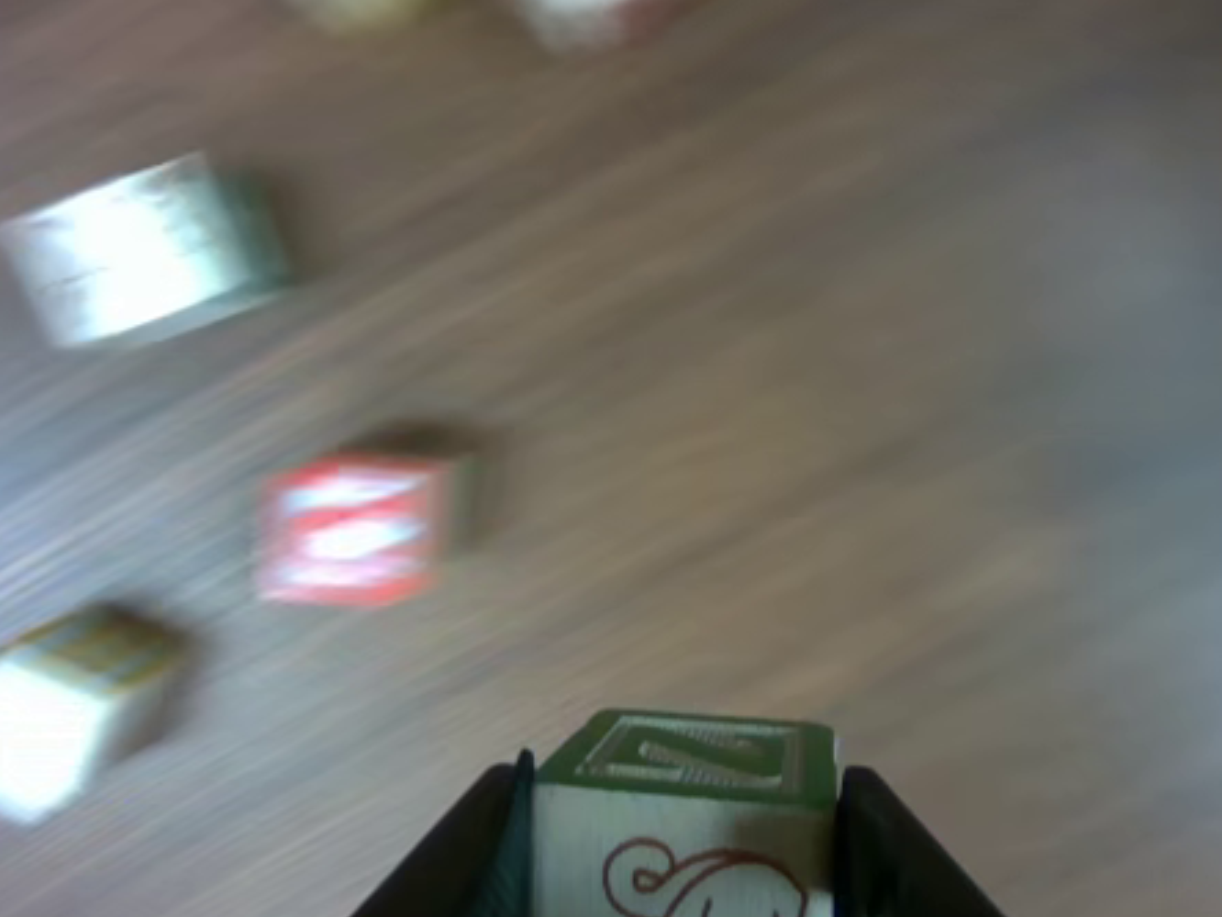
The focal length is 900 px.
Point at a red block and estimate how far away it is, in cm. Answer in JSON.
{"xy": [356, 516], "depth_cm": 20.2}
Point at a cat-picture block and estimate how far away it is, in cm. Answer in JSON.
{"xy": [681, 799], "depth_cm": 8.5}
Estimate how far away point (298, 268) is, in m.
0.223
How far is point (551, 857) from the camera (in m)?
0.087
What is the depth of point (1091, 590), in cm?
24.6
